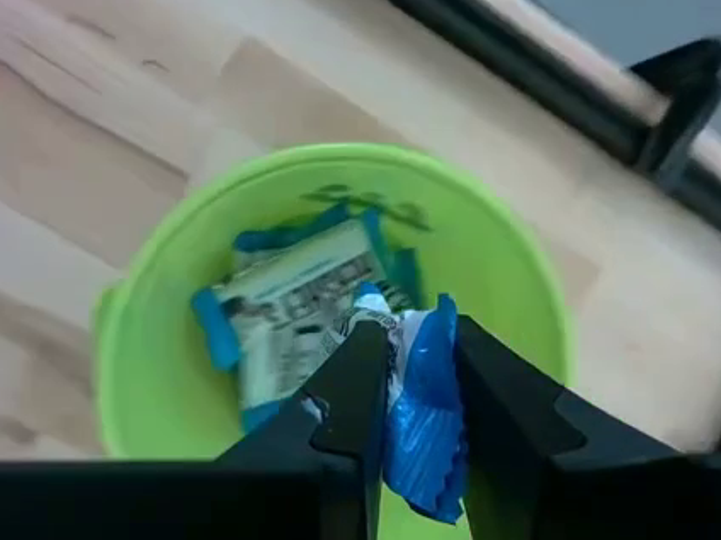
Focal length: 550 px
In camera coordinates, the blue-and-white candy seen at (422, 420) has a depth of 0.087 metres.
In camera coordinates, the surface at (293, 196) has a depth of 0.221 metres.
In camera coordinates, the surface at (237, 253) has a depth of 0.248 metres.
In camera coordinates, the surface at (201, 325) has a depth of 0.241 metres.
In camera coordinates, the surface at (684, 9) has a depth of 1.167 metres.
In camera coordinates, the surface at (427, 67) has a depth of 0.279 metres.
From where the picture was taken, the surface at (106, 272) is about 0.271 metres away.
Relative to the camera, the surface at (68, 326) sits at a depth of 0.271 metres.
